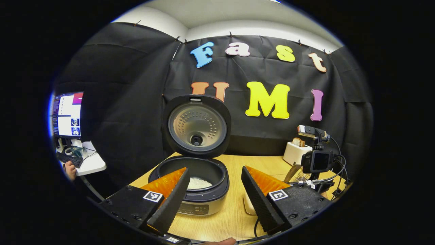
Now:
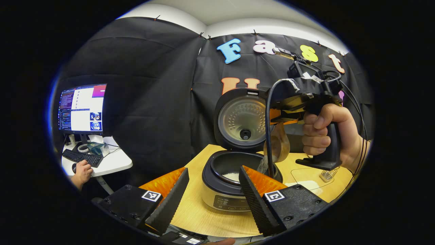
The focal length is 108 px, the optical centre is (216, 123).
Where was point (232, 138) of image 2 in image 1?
[185, 144]
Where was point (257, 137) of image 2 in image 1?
[209, 143]
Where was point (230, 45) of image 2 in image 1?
[203, 49]
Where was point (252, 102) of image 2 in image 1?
[198, 108]
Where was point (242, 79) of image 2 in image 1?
[211, 83]
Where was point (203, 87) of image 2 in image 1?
[173, 92]
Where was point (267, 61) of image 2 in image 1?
[239, 63]
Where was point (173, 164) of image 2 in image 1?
[148, 169]
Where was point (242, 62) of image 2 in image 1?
[214, 66]
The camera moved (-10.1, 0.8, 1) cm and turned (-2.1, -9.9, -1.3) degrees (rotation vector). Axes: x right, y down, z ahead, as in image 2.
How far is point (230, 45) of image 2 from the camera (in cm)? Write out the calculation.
In image 1: (203, 49)
Lens distortion: too large to triangulate
Estimated depth ≈ 80.1 cm
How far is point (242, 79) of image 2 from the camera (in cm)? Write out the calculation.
In image 1: (211, 83)
Lens distortion: too large to triangulate
Estimated depth ≈ 80.3 cm
